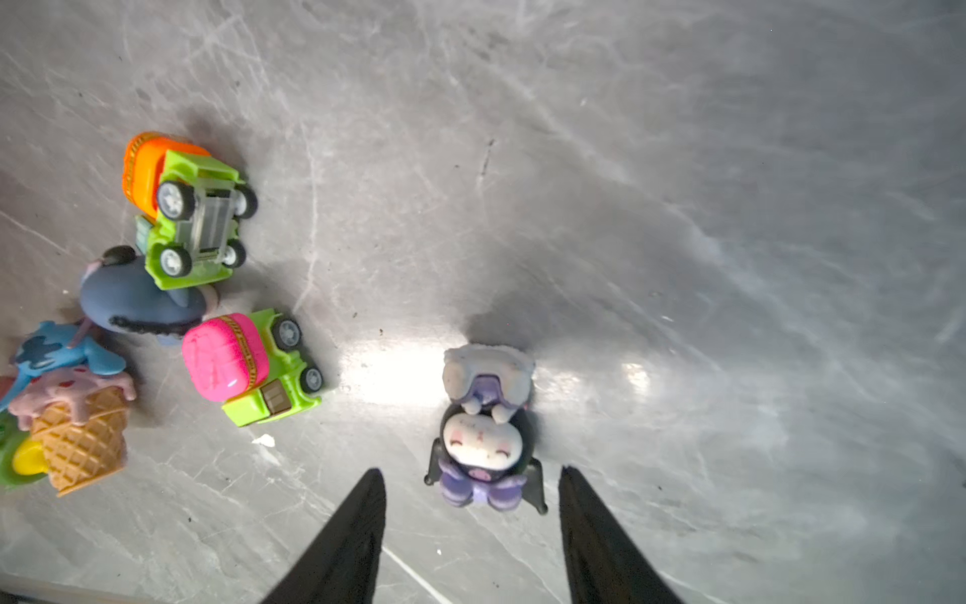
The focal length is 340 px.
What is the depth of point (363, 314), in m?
0.149
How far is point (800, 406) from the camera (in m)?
0.125
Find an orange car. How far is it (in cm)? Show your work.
Position in the image: (149, 145)
Opposite edges: (128, 198), (180, 136)
Span in pixels = √((180 − 128)² + (198 − 136)²) = 81 px
Physical span ≈ 2.8 cm
Distance from the camera = focal length × physical span ÷ span in pixels = 340 × 2.8 ÷ 81 = 11.8 cm
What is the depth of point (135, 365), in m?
0.180
